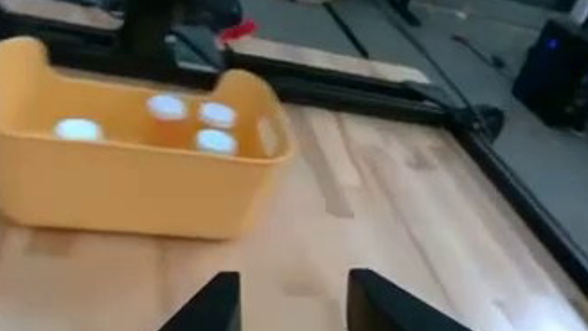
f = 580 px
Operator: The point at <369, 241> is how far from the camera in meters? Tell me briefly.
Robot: I'd estimate 0.467 m.
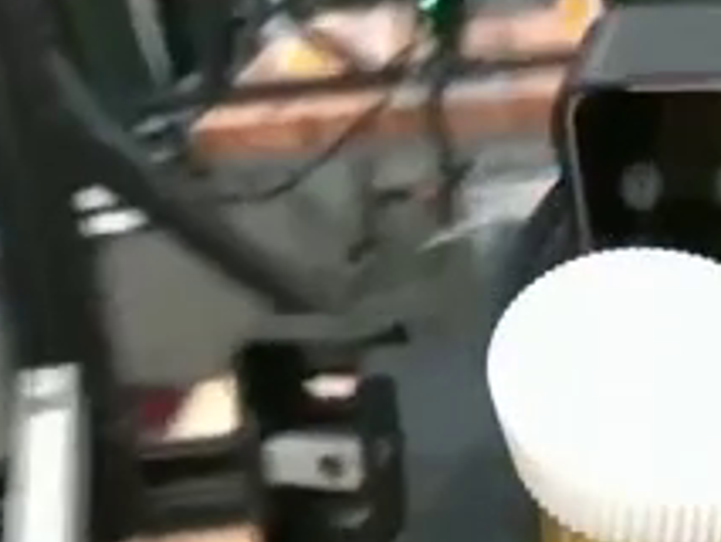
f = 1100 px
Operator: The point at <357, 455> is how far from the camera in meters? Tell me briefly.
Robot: I'd estimate 0.222 m.
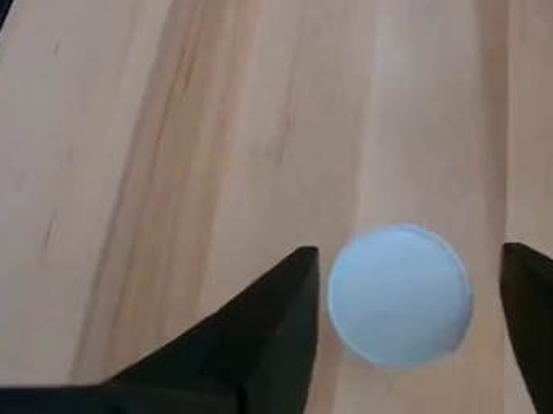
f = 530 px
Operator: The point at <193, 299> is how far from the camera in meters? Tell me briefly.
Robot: I'd estimate 0.161 m.
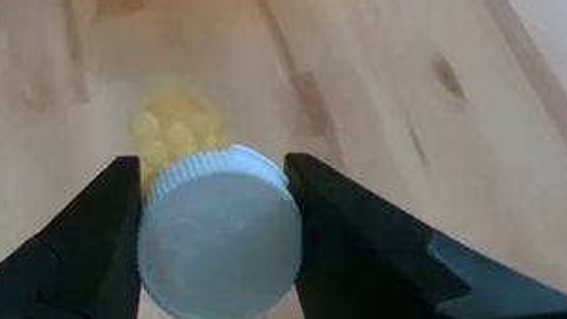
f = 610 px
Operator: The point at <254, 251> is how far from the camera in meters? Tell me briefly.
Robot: I'd estimate 0.094 m.
